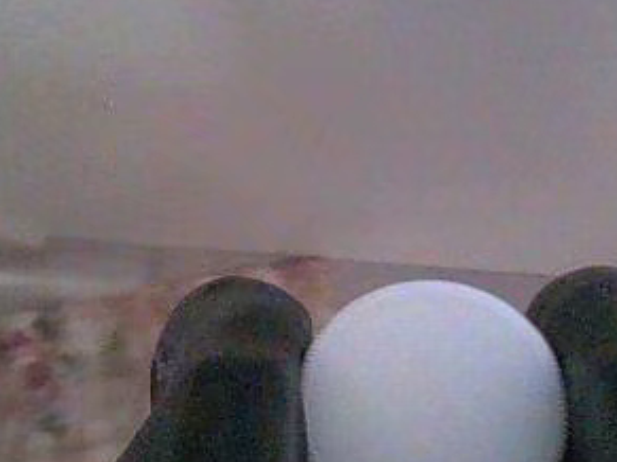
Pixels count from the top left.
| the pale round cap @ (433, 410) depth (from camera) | 0.080 m |
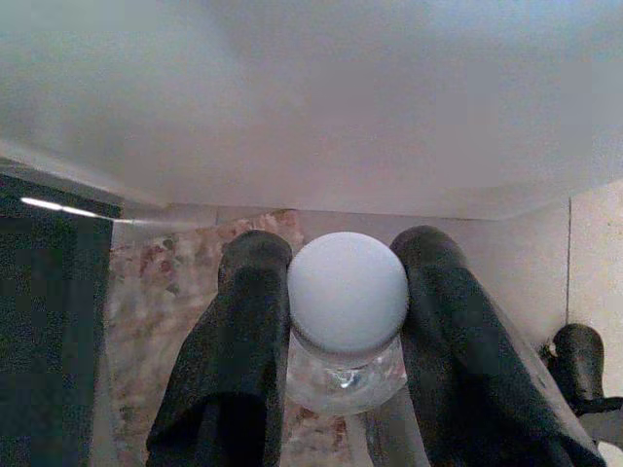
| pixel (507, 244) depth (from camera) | 0.618 m |
